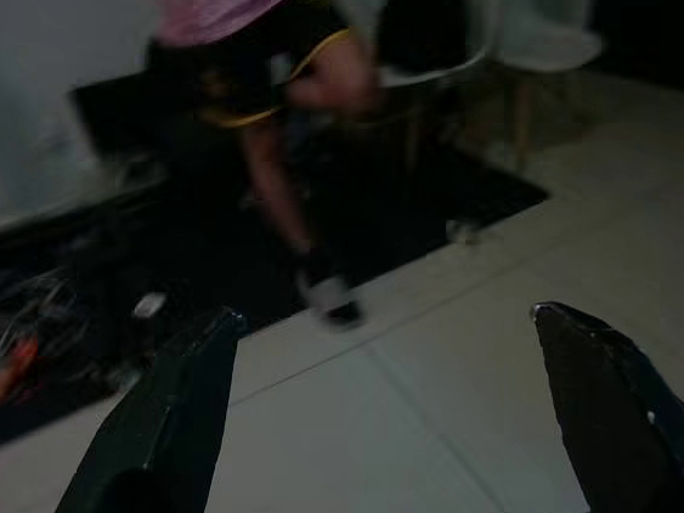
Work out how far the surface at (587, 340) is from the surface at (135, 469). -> Measured in 3D, the distance from the surface at (587, 340) to the surface at (135, 469) is 76 mm.
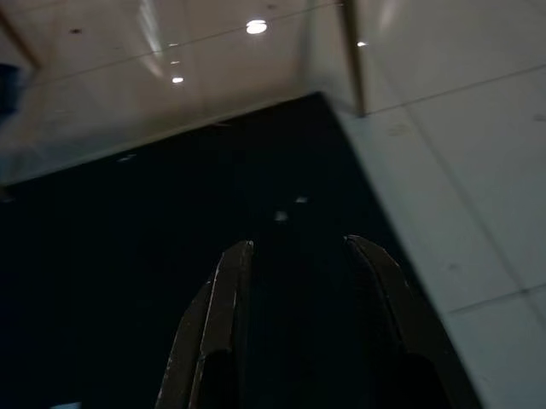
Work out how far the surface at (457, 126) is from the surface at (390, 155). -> Measured in 3D, the distance from the surface at (457, 126) to the surface at (390, 155) is 199 mm.
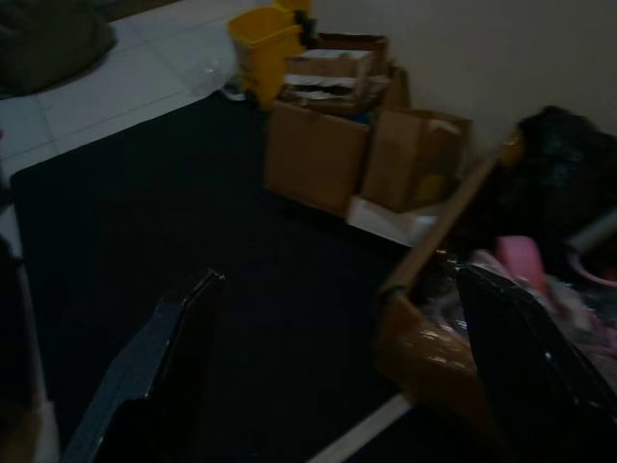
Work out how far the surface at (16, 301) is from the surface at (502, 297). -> Measured in 3D, the distance from the surface at (16, 301) to the surface at (502, 297) is 1136 mm.
